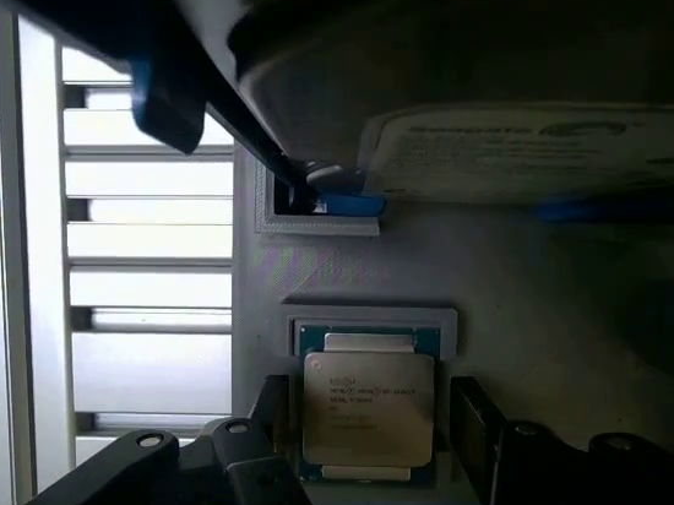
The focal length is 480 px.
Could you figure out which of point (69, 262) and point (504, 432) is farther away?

point (69, 262)

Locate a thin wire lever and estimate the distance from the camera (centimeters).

not visible

